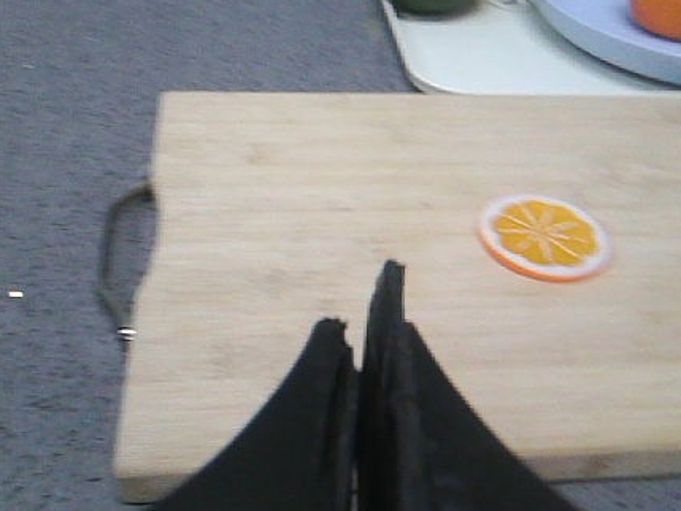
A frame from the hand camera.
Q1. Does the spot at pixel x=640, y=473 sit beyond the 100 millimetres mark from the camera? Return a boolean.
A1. true

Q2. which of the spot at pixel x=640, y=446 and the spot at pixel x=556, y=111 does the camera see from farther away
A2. the spot at pixel x=556, y=111

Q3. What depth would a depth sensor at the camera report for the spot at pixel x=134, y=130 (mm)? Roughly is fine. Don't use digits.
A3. four hundred seventeen millimetres

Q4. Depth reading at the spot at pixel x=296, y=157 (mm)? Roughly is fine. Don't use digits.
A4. three hundred seventy-nine millimetres

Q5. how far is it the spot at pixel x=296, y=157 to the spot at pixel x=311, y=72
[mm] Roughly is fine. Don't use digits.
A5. one hundred twenty-four millimetres

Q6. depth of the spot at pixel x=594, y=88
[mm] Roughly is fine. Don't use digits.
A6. four hundred eighty-seven millimetres

